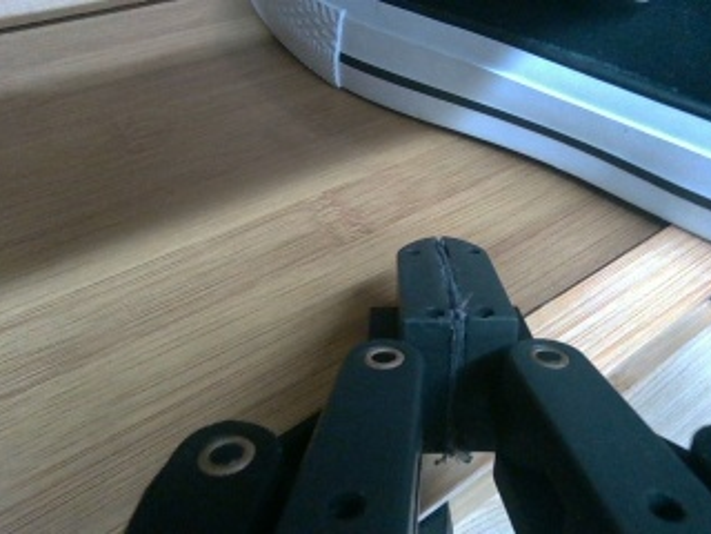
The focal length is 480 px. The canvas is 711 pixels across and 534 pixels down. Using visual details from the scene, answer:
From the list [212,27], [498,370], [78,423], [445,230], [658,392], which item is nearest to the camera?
[498,370]

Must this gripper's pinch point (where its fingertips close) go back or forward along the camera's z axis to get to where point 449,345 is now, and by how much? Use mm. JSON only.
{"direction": "back", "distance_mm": 37}

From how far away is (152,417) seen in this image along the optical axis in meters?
0.10

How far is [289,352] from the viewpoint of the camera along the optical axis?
10.8 centimetres

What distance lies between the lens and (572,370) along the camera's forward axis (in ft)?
0.22

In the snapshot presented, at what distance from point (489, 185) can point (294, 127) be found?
0.06 metres

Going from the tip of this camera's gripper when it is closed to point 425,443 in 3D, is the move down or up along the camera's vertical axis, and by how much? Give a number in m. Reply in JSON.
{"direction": "down", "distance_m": 0.022}

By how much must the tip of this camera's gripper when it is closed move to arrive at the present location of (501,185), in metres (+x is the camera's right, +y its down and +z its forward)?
(0.025, -0.032, 0.028)

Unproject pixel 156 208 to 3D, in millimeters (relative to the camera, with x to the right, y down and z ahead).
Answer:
(-53, -16, 134)

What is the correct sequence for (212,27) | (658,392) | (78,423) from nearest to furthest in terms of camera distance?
(78,423), (212,27), (658,392)

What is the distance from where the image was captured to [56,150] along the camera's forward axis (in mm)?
147

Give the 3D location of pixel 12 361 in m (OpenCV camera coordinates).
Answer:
(-0.072, 0.020, 0.107)

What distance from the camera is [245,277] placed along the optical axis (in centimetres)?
12.0

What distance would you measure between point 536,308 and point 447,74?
73 mm

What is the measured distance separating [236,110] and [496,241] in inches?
3.72

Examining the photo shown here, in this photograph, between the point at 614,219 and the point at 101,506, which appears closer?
the point at 101,506

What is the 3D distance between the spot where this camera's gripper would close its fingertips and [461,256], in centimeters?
2.2

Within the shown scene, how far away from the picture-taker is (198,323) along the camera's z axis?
112 millimetres

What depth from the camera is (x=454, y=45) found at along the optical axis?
0.13m

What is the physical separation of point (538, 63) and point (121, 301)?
121mm

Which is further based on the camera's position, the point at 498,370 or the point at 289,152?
the point at 289,152

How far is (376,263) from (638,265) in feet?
0.22

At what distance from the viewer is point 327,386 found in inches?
4.06

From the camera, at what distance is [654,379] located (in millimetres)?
300

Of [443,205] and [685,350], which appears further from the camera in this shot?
[685,350]

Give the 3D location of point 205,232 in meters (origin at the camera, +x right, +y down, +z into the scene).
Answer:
(-0.039, -0.009, 0.129)

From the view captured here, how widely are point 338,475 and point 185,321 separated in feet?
0.24
